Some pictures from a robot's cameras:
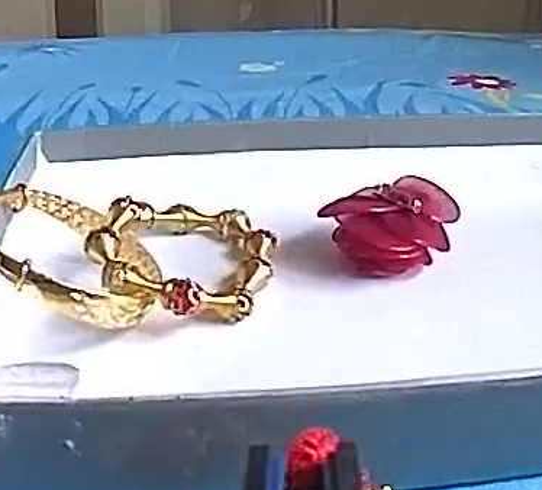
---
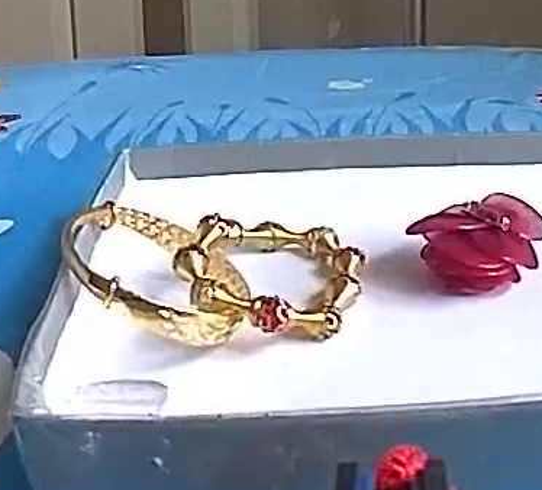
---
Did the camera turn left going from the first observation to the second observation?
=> Yes.
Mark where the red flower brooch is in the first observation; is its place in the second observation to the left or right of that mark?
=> Right.
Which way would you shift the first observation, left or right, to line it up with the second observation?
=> Right.
